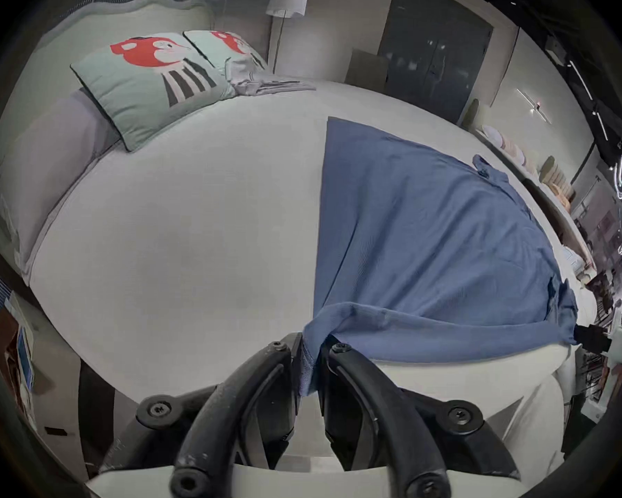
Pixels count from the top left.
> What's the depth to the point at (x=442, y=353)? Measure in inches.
5.4 inches
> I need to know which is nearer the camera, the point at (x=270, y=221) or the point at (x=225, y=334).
the point at (x=225, y=334)
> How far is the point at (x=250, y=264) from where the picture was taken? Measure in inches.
6.2 inches
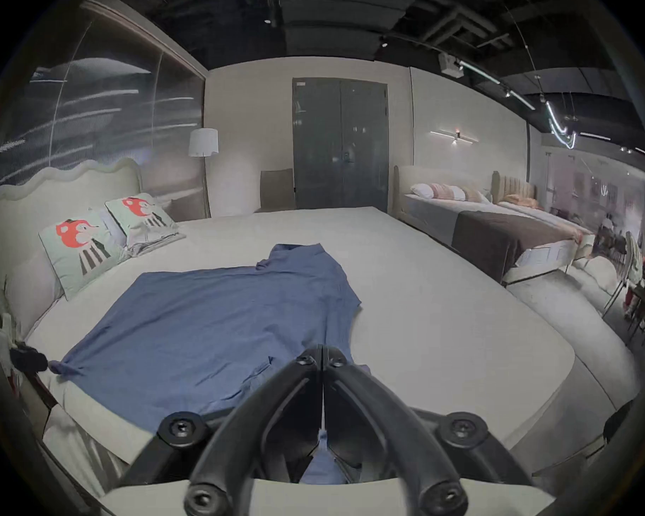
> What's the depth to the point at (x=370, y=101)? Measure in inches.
93.0 inches
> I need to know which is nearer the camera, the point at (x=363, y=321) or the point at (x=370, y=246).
the point at (x=363, y=321)
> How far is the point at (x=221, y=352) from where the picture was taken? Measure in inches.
10.5 inches
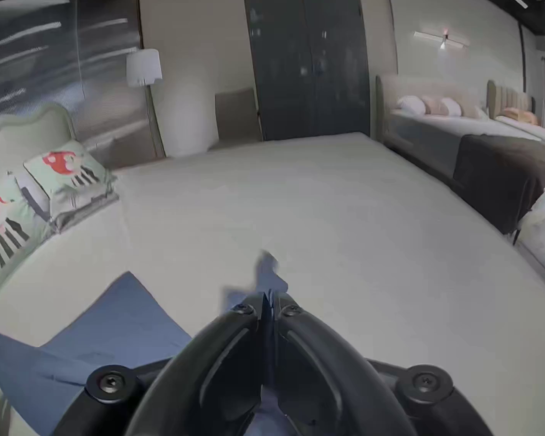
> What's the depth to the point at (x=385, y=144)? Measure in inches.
94.8 inches
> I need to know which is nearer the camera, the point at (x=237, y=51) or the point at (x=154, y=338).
the point at (x=154, y=338)
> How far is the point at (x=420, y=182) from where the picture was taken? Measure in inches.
22.4 inches
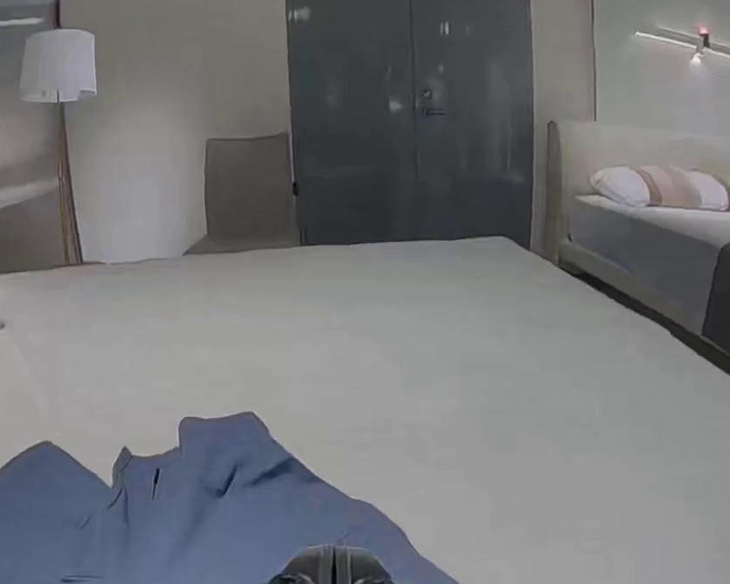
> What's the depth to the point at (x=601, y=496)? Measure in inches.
14.2 inches
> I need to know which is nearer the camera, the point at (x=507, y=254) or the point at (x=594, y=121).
the point at (x=507, y=254)
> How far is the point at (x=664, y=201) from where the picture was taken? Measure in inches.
92.7 inches
